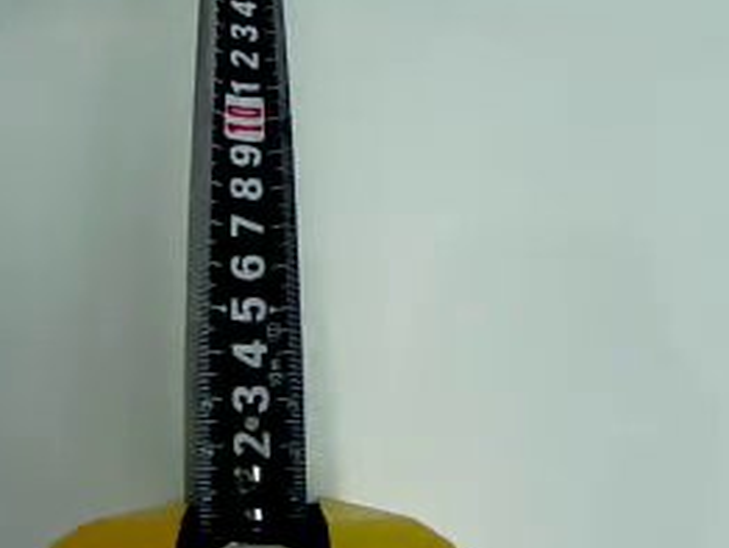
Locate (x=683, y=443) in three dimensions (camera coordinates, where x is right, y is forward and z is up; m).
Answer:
(0.099, 0.157, -0.052)

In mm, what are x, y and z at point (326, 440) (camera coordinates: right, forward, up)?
(-8, 140, -40)

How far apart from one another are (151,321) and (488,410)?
0.089 meters

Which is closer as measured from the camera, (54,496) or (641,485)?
(54,496)

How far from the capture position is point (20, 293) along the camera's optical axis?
0.441 feet

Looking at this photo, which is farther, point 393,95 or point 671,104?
point 671,104

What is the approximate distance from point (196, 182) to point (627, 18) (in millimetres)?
178

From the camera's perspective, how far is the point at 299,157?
159 mm

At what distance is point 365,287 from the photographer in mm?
152

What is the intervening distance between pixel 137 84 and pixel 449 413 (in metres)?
0.126

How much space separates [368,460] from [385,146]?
0.085m

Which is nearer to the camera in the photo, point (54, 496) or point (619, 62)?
point (54, 496)

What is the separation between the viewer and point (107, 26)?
6.34 inches

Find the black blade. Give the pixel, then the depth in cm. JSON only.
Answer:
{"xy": [240, 184], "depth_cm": 13.3}

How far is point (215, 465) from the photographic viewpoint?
0.115 m

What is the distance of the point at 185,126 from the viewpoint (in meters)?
0.156

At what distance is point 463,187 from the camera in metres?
0.166

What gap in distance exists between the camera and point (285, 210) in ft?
0.441
